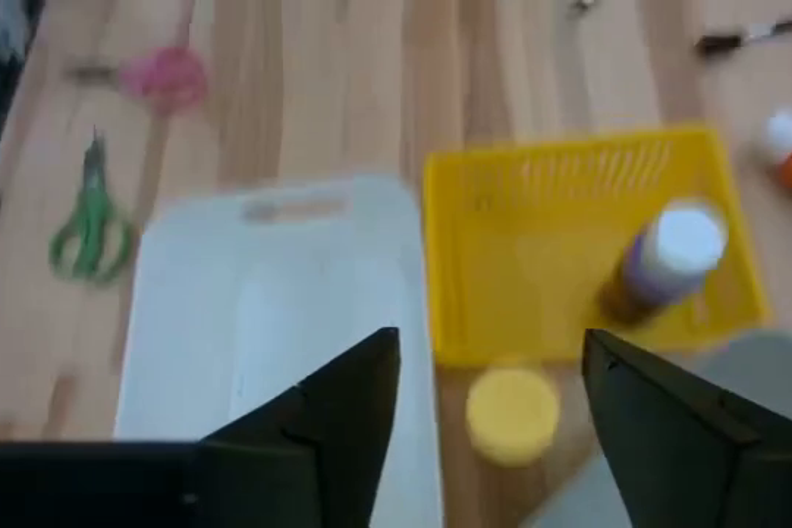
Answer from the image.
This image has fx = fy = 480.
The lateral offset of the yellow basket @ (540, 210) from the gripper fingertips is 0.05 m right.
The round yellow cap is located 0.07 m from the end effector's fingertips.
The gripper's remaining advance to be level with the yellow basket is 0.19 m.
